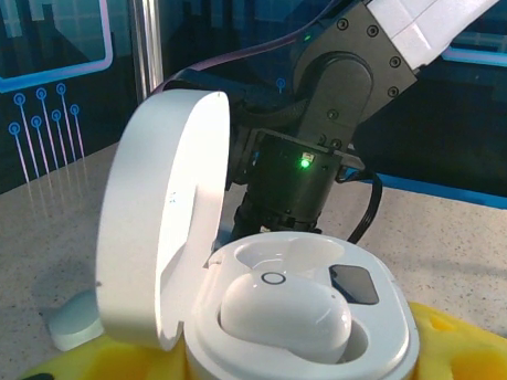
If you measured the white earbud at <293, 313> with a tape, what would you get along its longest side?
roughly 2 centimeters
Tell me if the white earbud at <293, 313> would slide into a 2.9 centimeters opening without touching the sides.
yep
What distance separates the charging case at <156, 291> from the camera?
roughly 6 centimeters
